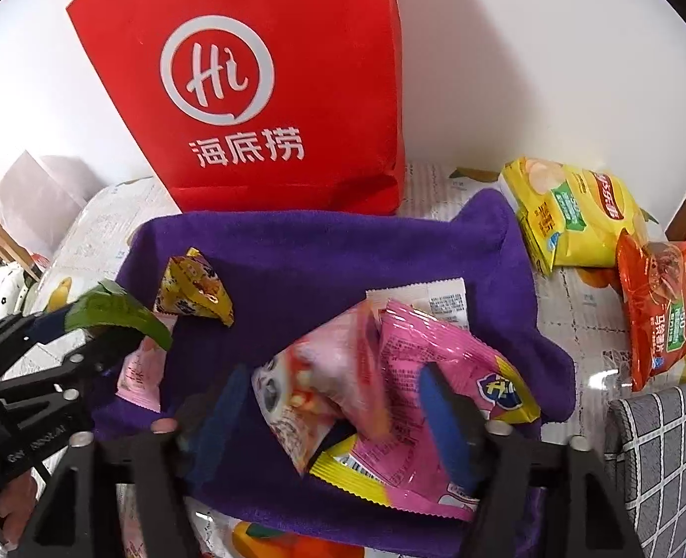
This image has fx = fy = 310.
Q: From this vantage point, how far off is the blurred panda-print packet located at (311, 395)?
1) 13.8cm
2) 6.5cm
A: 1
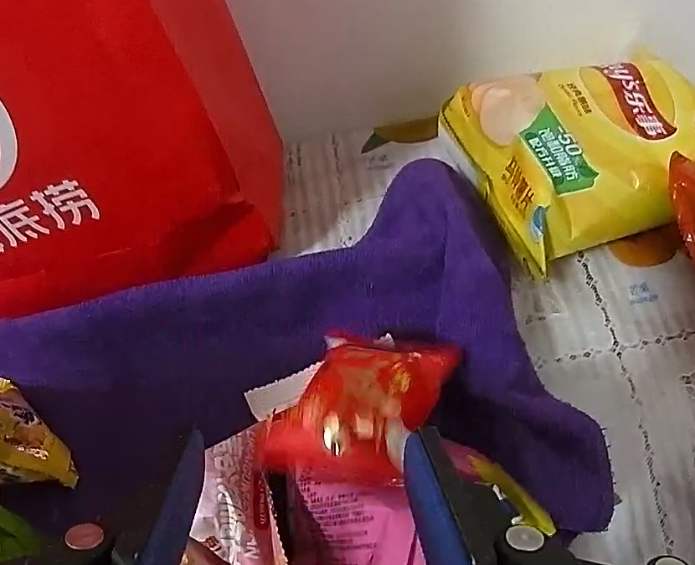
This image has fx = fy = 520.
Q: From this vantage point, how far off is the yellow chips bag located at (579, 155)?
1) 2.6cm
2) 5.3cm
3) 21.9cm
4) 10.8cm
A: 3
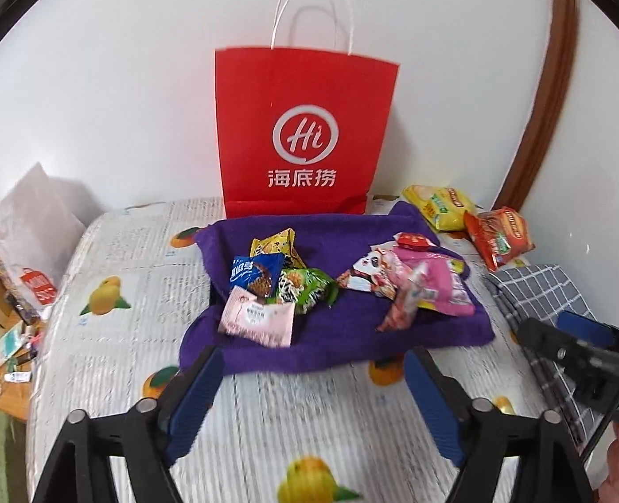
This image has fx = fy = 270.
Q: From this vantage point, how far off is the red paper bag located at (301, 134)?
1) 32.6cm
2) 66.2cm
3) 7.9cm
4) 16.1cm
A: 1
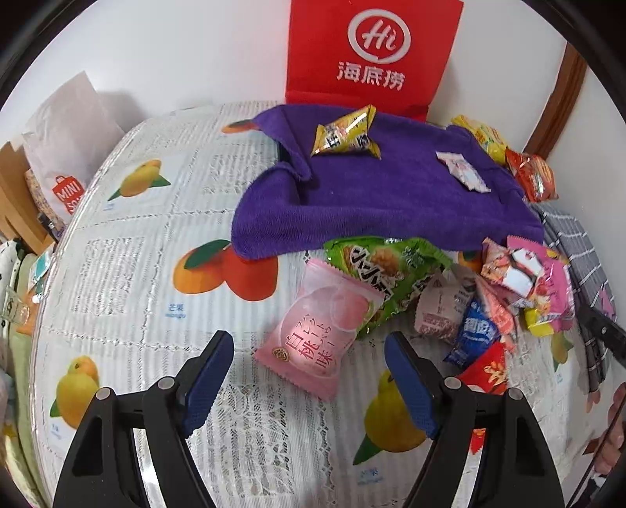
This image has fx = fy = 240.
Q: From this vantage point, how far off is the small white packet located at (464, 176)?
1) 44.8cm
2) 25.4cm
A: 2
